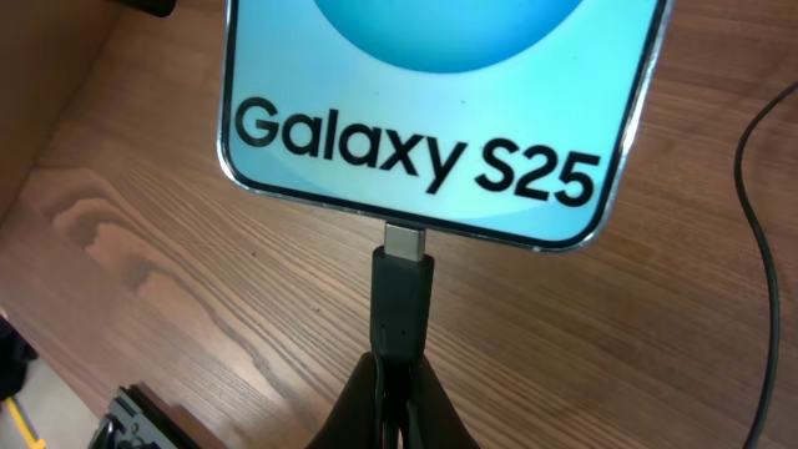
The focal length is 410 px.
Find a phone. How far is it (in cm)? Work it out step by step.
Location: (437, 114)
Edges: (220, 125), (637, 125)
Size in pixels = 637 - 220 = 417 px
Physical size ≈ 7.4 cm
Depth = focal length × physical size / size in pixels = 410 × 7.4 / 417 = 7.3 cm
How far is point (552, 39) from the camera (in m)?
0.063
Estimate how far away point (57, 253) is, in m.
0.563
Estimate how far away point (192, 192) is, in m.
0.503
